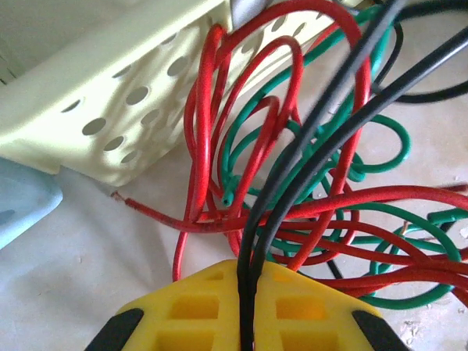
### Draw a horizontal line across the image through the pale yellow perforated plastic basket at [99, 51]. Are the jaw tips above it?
No.

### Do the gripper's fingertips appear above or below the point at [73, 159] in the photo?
The gripper's fingertips appear below the point at [73, 159] in the photo.

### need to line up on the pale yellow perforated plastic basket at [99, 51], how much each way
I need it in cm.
2.8 centimetres to the left and 6.6 centimetres up, roughly.

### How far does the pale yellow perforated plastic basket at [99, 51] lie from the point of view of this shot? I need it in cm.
Looks like 5.8 centimetres.

